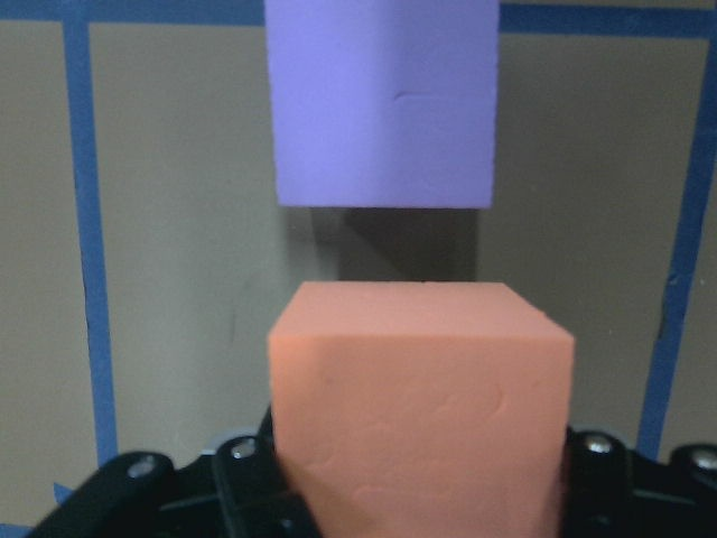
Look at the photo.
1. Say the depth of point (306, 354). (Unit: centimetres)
10.3 centimetres
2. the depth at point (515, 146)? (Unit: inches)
7.9 inches
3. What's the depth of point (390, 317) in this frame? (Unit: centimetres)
11.5 centimetres
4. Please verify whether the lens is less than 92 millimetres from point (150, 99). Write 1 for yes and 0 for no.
0
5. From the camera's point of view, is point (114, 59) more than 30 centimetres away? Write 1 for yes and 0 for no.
0
